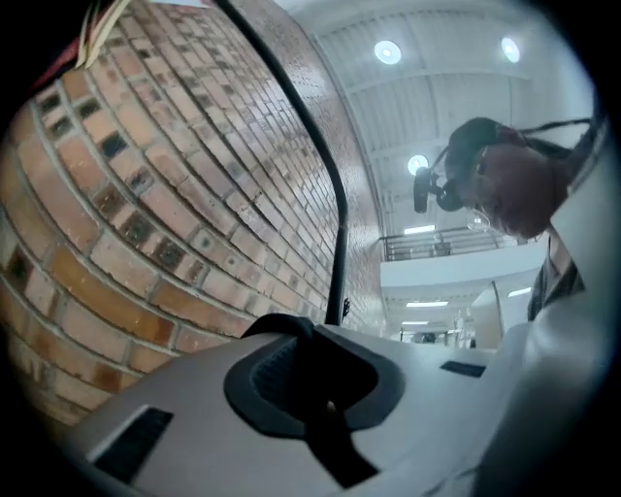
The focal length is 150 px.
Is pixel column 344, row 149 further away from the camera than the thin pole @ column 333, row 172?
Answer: yes
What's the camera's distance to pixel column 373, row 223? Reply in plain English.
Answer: About 288.6 centimeters.
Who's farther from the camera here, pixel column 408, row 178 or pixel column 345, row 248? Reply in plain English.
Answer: I think pixel column 408, row 178.
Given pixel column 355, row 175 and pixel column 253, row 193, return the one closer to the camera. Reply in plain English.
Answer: Pixel column 253, row 193, it seems.
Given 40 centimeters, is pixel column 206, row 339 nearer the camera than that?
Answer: yes
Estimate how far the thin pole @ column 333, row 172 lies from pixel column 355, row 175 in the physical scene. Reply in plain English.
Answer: Around 185.9 centimeters, point to point.
